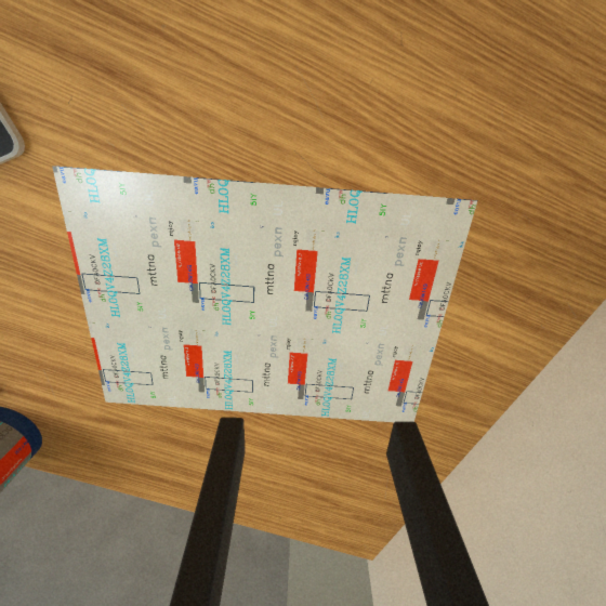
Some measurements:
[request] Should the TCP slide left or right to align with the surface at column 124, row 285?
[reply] left
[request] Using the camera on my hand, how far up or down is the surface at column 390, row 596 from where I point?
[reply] down 36.9 centimetres
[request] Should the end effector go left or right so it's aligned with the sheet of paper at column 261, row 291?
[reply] left
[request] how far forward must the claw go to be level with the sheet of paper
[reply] roughly 16.4 centimetres
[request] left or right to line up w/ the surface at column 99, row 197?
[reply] left
